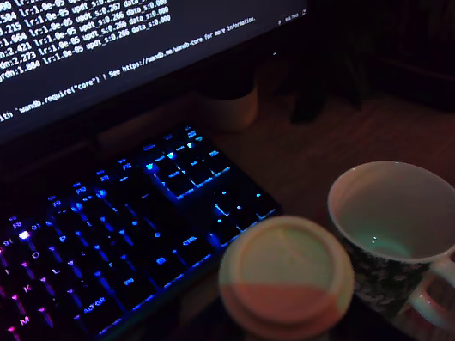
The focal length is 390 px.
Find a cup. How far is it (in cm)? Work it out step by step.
Location: (400, 219)
Edge pixels: (389, 162), (414, 308)
Span in pixels = sqrt((414 - 389)^2 + (308 - 162)^2) = 148 px
Actual span ≈ 9.6 cm
Depth = focal length * actual span / span in pixels = 390 * 9.6 / 148 = 25.3 cm
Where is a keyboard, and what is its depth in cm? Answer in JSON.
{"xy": [74, 280], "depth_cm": 27.4}
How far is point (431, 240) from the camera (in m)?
0.255
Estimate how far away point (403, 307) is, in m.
0.267
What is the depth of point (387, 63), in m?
0.456
